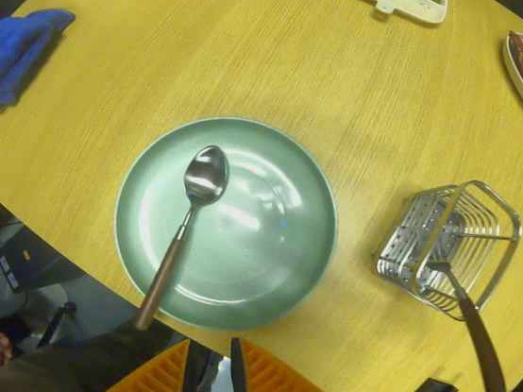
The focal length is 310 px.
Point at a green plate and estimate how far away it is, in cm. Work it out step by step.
Position in the image: (268, 248)
Edges: (114, 224), (336, 224)
Apparent size = 336 - 114 = 222 px
Physical size ≈ 21.1 cm
Distance = focal length × physical size / apparent size = 310 × 21.1 / 222 = 29.5 cm
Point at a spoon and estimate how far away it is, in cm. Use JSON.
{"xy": [198, 197], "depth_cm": 29.4}
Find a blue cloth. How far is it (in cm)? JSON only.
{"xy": [11, 55], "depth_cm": 28.4}
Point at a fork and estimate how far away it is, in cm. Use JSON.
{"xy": [471, 324], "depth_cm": 15.3}
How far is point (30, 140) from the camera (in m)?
0.349
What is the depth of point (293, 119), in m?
0.290
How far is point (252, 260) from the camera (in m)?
0.293
